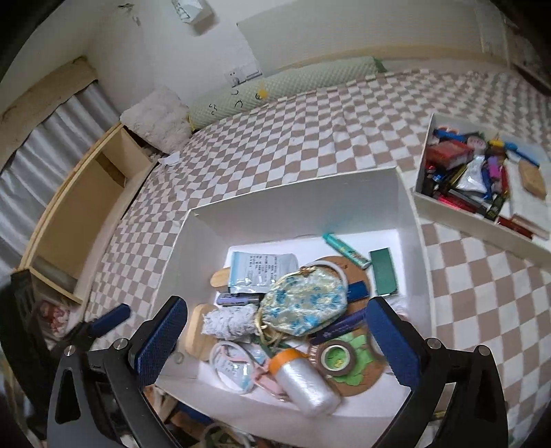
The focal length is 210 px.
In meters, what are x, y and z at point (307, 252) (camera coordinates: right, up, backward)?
(0.043, -0.021, -0.307)

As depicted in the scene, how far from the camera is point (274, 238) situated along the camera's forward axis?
33.8cm

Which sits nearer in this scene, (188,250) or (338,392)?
(338,392)

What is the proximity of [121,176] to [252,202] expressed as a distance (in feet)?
3.259

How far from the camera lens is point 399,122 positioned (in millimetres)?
373

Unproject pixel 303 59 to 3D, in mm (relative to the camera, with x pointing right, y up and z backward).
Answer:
(106, 734, -651)

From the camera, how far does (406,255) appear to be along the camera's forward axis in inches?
8.36

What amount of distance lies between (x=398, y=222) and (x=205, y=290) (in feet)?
0.970

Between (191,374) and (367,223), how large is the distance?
1.092 ft

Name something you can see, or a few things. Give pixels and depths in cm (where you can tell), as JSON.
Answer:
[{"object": "packet", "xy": [259, 271], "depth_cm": 28.5}, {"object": "thread spool", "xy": [303, 383]}, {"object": "tape roll", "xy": [337, 355], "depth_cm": 19.2}, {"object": "brocade pouch", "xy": [305, 304], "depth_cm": 21.1}]

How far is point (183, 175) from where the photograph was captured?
0.625 m

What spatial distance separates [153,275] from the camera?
1.416ft

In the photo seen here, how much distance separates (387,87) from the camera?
0.471 m

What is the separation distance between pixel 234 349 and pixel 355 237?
0.734ft

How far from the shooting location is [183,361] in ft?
0.806

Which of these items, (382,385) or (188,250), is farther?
(188,250)

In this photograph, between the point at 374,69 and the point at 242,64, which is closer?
the point at 374,69

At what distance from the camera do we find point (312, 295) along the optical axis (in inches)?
8.61
